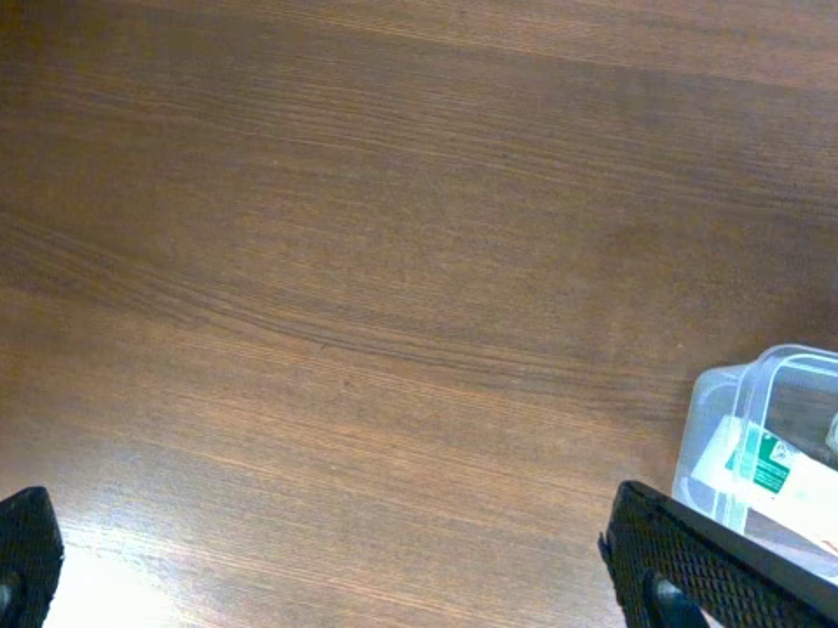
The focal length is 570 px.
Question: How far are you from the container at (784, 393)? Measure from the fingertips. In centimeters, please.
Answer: 44.9 centimetres.

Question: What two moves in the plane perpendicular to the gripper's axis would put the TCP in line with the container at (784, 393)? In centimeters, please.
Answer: 32.2 centimetres right; 15.7 centimetres down.

